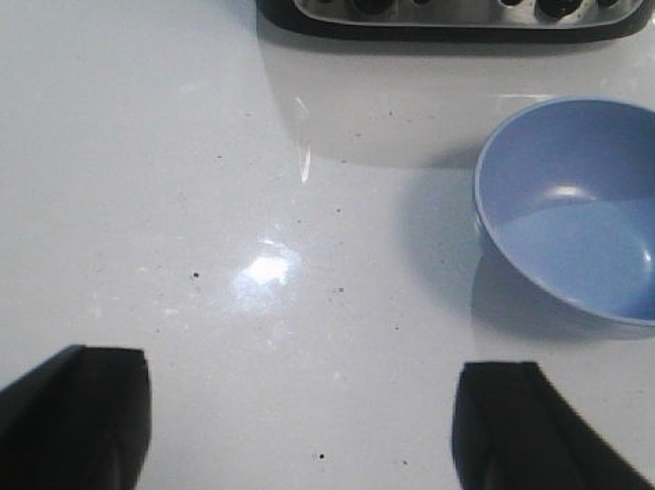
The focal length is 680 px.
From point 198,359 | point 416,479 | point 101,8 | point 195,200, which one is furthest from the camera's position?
point 101,8

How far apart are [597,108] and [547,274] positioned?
0.303ft

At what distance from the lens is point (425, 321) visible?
1.155 feet

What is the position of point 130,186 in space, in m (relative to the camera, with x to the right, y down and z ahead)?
(-0.115, -0.034, 0.394)

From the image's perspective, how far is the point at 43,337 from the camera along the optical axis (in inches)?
13.41

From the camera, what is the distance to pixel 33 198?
15.26 inches

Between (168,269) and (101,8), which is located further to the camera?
(101,8)

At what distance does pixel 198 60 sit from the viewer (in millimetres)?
454

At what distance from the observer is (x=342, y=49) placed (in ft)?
1.520

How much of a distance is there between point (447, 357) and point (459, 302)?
1.29 inches

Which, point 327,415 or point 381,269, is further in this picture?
point 381,269

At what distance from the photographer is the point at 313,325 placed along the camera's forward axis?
0.349 m

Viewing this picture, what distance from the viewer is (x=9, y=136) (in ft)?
1.353

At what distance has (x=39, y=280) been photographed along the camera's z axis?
14.11 inches

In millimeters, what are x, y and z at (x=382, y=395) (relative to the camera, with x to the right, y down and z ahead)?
(27, 73, 330)

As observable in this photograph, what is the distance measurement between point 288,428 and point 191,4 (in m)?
0.316

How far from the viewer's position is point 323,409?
1.066ft

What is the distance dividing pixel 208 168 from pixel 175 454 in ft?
0.555

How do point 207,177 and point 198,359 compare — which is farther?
point 207,177

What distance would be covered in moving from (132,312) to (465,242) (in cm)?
18.4

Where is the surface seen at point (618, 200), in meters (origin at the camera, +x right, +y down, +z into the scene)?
(0.162, -0.025, 0.385)

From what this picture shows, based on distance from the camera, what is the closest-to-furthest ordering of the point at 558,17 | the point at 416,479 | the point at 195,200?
the point at 416,479 → the point at 195,200 → the point at 558,17

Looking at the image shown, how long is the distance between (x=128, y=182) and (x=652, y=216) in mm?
295
